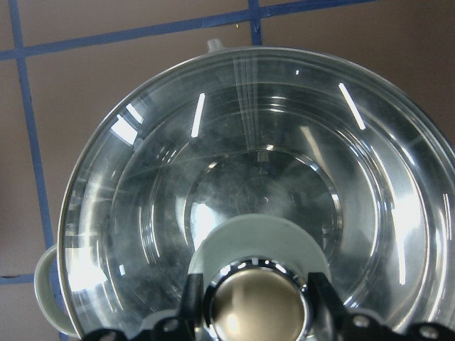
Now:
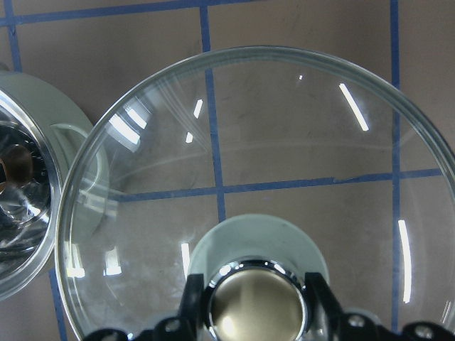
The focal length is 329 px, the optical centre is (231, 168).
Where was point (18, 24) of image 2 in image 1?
[267, 17]
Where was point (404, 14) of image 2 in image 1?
out of view
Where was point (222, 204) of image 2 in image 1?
out of view
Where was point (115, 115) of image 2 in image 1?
moved
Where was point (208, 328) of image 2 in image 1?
moved
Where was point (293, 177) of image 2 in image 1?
out of view
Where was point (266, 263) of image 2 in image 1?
moved
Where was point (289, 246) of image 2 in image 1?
moved
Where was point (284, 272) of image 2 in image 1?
moved
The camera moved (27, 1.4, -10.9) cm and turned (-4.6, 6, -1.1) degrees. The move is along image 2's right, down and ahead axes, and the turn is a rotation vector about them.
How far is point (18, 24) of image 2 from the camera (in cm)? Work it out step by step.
In image 1: (267, 17)
Lens distortion: small
With the camera's turn undone = (267, 17) rotated by (4.6, -6, 1.1) degrees = (236, -15)
Disparity in x = 236 - 18 = 218 px
Pixels from centre = 236 - 231 = 5 px
Depth = (focal length * move right - pixels from centre * move ahead) / disparity = (329 * 27 - 5 * (-10.9)) / 218 = (8883 - (-54.5)) / 218 = 8937.5 / 218 = 41.0 cm
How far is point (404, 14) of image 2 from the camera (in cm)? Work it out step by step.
In image 1: out of view, so can't triangulate
Depth ≈ 40.5 cm
